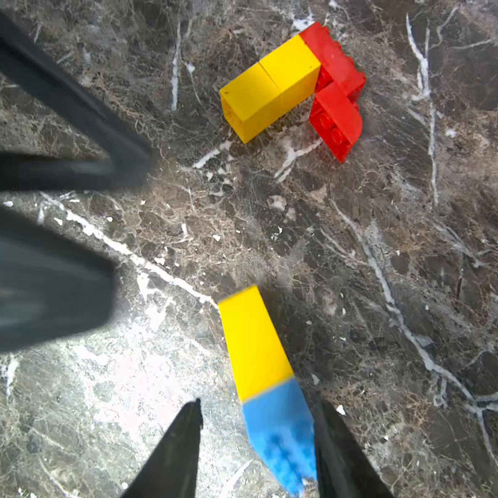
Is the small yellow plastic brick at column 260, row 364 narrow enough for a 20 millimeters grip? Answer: No
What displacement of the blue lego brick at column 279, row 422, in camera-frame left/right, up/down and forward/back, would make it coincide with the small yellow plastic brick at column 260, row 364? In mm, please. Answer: 8 millimeters left, 16 millimeters up, 25 millimeters forward
